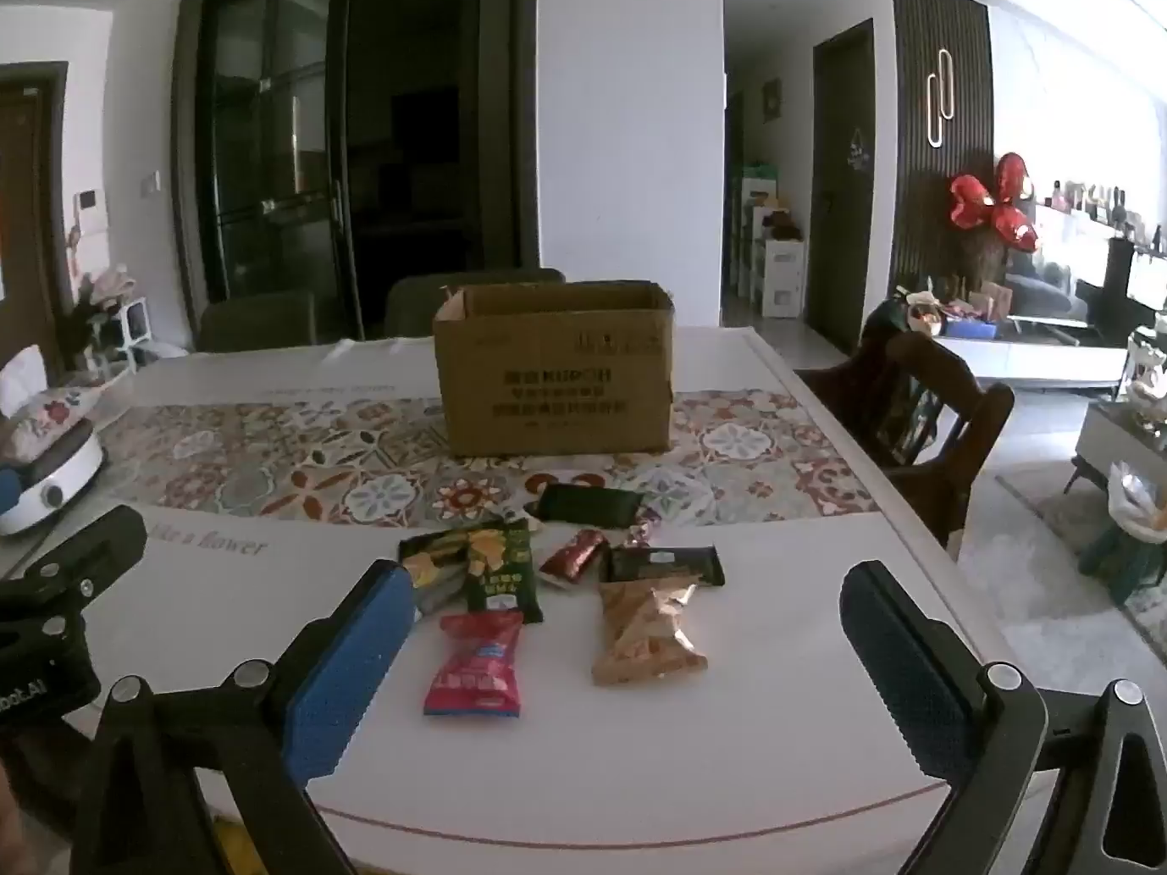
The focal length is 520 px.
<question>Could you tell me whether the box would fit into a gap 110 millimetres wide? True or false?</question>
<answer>false</answer>
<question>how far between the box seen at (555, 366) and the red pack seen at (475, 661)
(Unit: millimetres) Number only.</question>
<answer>290</answer>
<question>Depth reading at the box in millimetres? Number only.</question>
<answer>492</answer>
